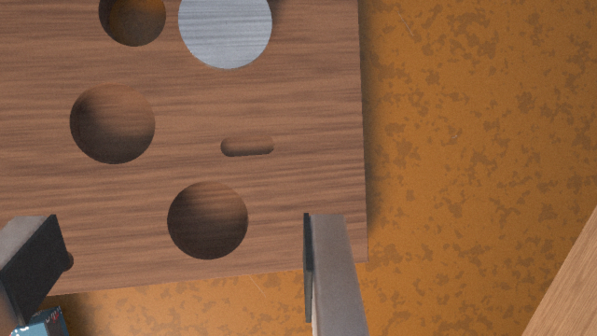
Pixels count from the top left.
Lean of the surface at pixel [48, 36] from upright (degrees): 90°
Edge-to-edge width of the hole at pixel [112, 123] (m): 0.05 metres
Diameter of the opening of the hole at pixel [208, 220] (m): 0.05 metres
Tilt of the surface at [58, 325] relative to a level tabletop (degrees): 90°
